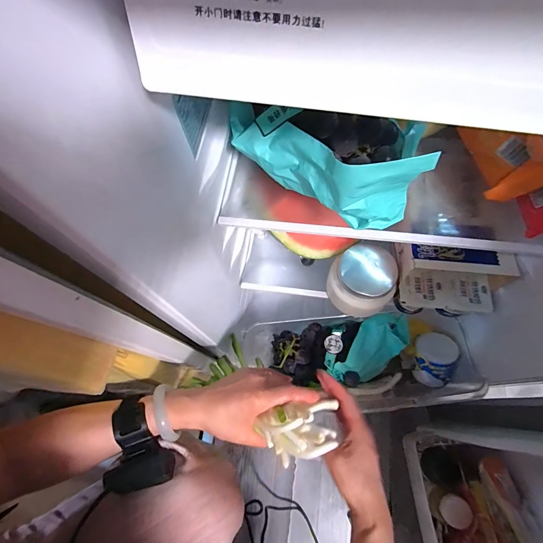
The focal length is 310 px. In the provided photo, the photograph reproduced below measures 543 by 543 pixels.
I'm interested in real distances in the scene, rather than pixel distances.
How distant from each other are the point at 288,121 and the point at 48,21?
0.628 feet

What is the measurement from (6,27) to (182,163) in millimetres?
151

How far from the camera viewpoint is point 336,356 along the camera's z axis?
20.75 inches

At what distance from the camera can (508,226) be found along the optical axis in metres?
0.390

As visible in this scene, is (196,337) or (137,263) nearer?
(137,263)

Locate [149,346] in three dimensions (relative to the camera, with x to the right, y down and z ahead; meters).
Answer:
(-0.135, 0.082, 0.348)

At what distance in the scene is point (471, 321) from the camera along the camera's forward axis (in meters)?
0.495

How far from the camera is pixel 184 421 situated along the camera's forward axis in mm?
360

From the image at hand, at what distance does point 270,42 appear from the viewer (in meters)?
0.151

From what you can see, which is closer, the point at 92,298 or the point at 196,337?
the point at 92,298

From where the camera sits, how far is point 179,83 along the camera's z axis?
6.64 inches

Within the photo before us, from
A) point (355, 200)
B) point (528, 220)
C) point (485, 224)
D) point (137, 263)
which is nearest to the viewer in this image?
point (137, 263)

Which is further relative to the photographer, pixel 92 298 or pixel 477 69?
pixel 92 298

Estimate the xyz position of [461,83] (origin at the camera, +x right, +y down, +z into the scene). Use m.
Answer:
(0.091, -0.090, 0.151)

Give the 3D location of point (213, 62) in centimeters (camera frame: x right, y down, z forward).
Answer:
(-3.0, -10.6, 16.0)

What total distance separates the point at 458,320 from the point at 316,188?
38.6cm

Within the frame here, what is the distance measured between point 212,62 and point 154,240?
5.05 inches

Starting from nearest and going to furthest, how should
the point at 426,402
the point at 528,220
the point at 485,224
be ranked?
the point at 528,220 → the point at 485,224 → the point at 426,402

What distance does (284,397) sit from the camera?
1.167ft

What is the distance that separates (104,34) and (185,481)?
41.2 cm

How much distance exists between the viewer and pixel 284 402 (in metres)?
0.356

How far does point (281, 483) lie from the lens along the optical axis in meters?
0.659
